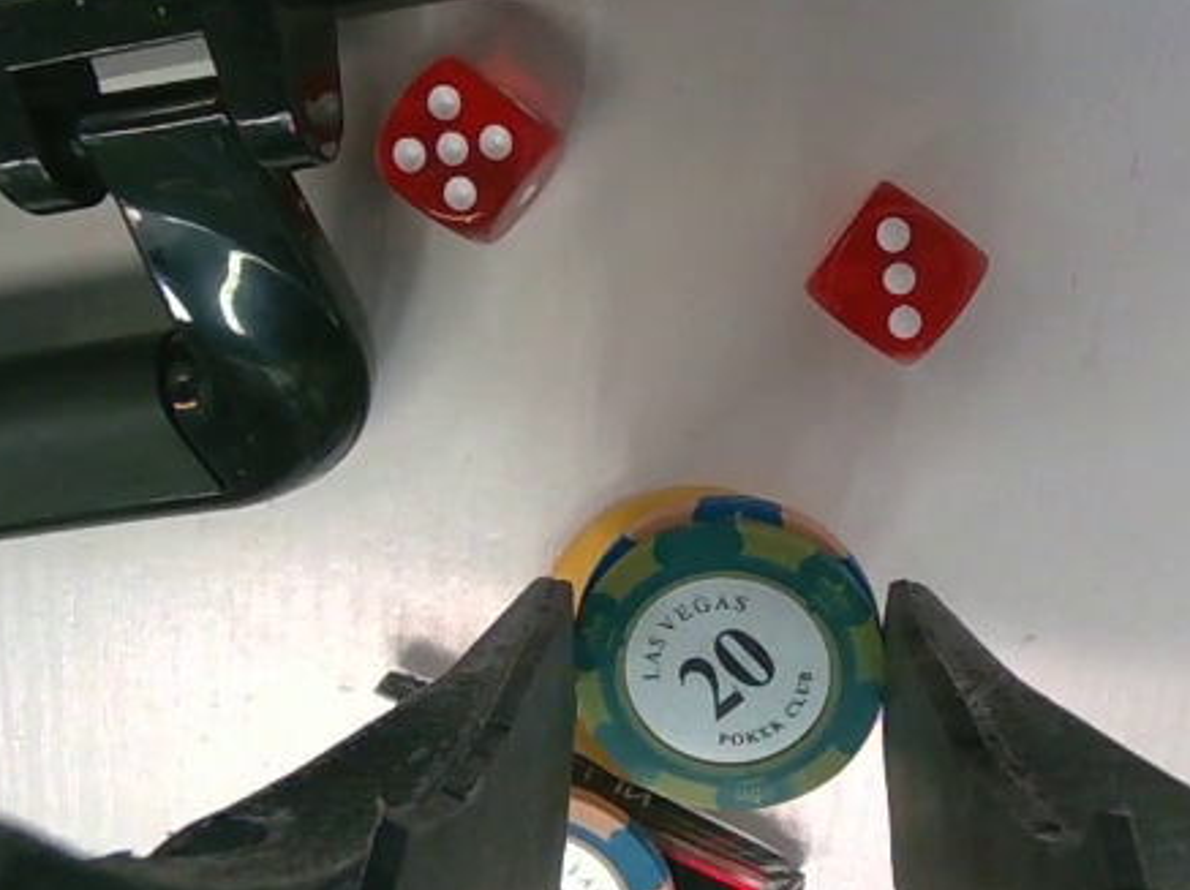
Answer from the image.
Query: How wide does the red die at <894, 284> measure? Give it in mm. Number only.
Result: 17
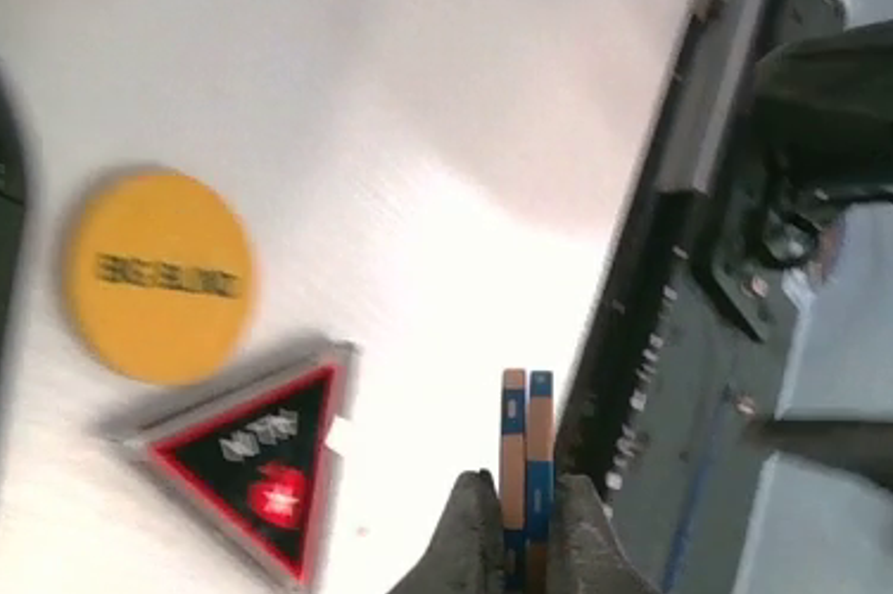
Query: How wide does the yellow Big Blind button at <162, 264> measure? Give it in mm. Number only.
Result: 45
